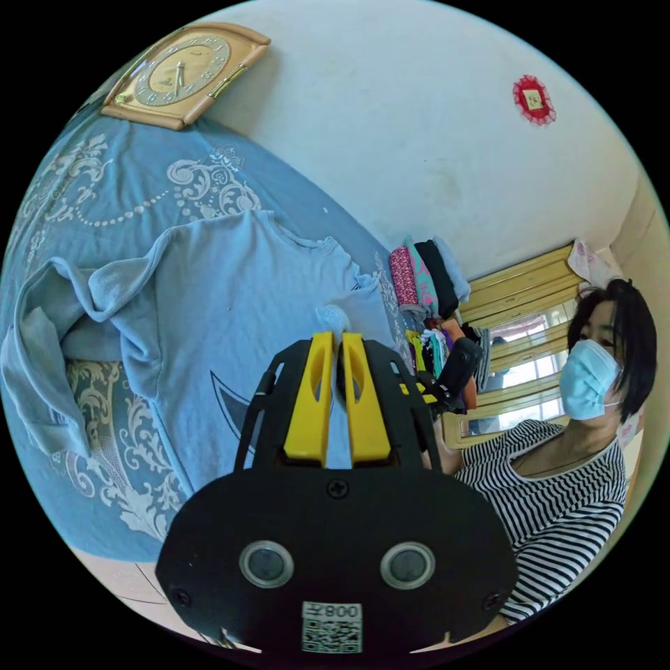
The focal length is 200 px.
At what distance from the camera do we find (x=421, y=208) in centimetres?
94.8

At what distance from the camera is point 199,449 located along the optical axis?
0.239 m

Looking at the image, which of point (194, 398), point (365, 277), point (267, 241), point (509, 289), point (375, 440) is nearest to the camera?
point (375, 440)

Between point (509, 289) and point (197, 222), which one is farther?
point (509, 289)

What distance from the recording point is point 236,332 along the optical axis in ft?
1.148

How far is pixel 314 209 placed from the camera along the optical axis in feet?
2.227

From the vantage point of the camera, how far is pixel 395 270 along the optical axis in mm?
1117

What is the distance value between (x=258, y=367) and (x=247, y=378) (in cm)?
3.4

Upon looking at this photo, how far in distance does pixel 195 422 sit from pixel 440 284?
1.213 metres

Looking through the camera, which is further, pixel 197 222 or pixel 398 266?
pixel 398 266

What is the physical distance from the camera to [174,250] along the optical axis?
10.54 inches

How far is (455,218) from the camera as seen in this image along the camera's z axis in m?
1.020

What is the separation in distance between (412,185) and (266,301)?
98.6 cm

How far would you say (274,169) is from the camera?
1.811ft

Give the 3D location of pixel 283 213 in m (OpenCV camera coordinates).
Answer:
(-0.170, -0.407, 0.534)

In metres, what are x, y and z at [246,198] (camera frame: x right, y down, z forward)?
(-0.257, -0.406, 0.437)

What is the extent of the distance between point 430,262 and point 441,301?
0.787 ft

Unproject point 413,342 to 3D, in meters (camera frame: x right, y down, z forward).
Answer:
(0.421, 0.004, 1.036)

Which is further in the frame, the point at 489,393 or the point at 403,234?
the point at 489,393

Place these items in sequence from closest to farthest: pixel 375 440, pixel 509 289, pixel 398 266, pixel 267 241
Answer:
1. pixel 375 440
2. pixel 267 241
3. pixel 398 266
4. pixel 509 289

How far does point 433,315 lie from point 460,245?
73.0 cm

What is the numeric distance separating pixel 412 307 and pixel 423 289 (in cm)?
13.0

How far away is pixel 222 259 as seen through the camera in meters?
0.355
